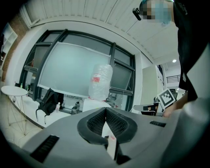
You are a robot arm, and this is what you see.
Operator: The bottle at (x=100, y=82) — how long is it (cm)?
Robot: 45.3
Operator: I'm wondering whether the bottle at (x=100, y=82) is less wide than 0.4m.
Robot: yes
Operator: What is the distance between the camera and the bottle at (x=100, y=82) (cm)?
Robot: 56.9
